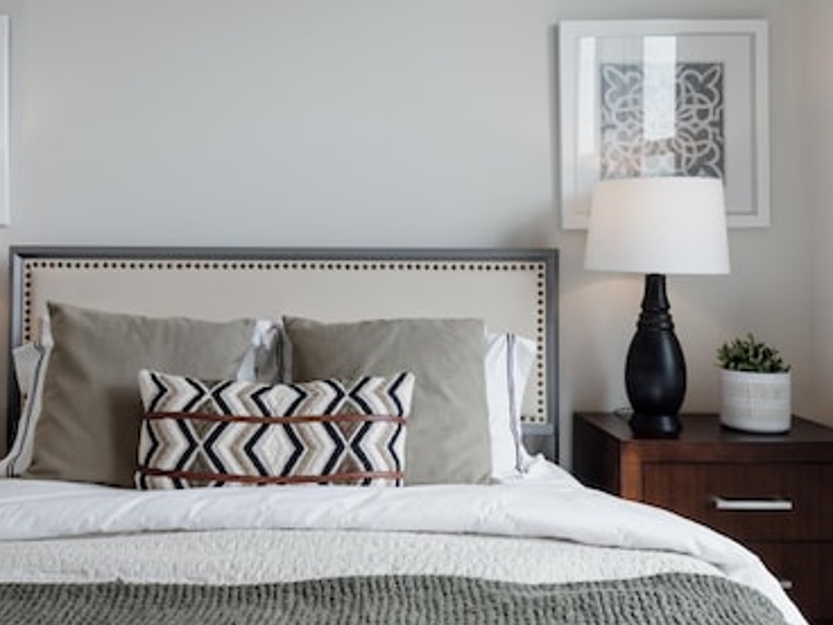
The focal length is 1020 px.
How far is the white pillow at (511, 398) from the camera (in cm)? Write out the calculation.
Endpoints: (511, 332), (505, 481)
Physical size ≈ 40.5 cm
Apparent size = √((511 - 505)² + (481 - 332)²) = 149 px
Distance = focal length · physical size / apparent size = 1020 · 40.5 / 149 = 277.2 cm
